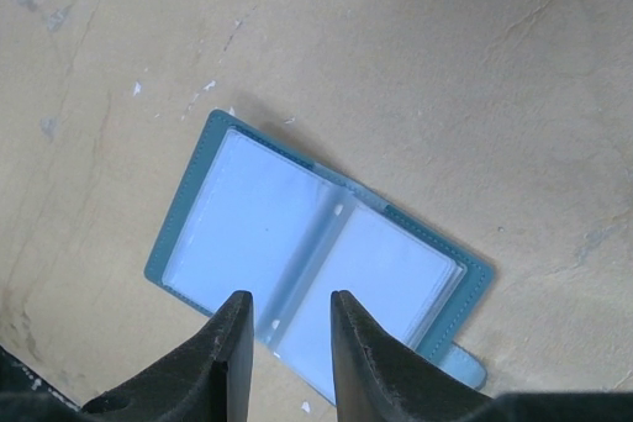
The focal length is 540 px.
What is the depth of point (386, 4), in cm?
24.8
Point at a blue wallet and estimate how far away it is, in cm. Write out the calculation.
Position in the image: (280, 231)
Edge pixels: (179, 187), (484, 379)
Span in pixels = sqrt((484 - 179)**2 + (379 - 187)**2) = 360 px
Actual span ~ 17.7 cm
Distance = focal length * actual span / span in pixels = 540 * 17.7 / 360 = 26.6 cm
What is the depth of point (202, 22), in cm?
29.6
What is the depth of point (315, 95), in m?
0.270
